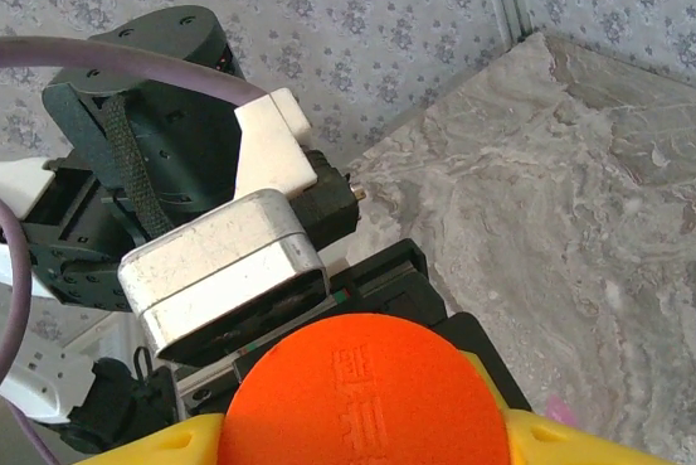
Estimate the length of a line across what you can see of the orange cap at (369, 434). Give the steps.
True size ≈ 4.6 cm
Endpoints: (220, 434), (505, 434)
Size in pixels = 505 - 220 = 285 px
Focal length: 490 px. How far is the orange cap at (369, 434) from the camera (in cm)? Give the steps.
Distance = focal length × true size / size in pixels = 490 × 4.6 / 285 = 7.9 cm
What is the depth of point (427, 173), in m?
0.69
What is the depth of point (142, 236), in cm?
21.6
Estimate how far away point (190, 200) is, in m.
0.19
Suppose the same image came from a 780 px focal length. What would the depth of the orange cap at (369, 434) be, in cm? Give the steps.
Distance = focal length × true size / size in pixels = 780 × 4.6 / 285 = 12.6 cm
